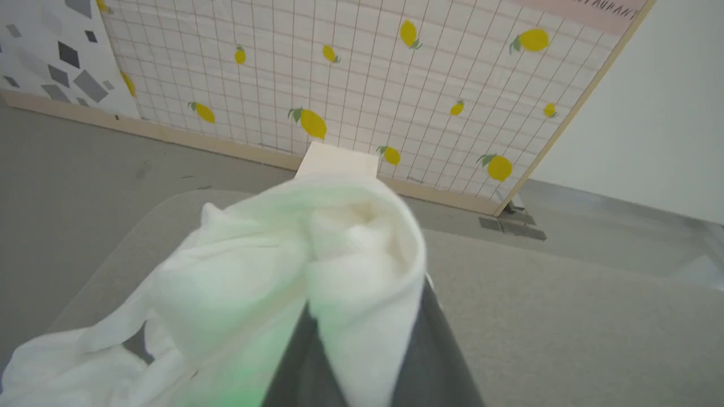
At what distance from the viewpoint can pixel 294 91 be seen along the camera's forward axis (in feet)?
2.531

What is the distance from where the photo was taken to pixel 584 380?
0.277 metres

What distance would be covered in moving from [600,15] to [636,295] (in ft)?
1.900

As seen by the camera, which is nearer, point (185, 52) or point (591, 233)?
point (185, 52)

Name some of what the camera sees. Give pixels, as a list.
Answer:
- garment (339, 243)

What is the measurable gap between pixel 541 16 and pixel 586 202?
0.882 meters

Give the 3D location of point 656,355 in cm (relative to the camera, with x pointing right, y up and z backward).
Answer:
(36.3, -20.0, -31.2)

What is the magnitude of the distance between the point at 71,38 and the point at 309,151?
73.3 centimetres

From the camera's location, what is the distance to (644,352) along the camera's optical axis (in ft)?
1.026

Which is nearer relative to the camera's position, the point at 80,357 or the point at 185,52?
the point at 80,357

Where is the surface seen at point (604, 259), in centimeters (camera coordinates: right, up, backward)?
(85.4, -23.4, -93.4)

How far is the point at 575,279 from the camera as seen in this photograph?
0.390m

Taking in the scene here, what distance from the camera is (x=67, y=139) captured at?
903mm

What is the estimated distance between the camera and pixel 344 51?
68.3 cm

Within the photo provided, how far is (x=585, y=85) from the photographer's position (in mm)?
666

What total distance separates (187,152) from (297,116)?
451 mm

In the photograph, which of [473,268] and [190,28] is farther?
[190,28]

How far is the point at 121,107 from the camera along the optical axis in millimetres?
873
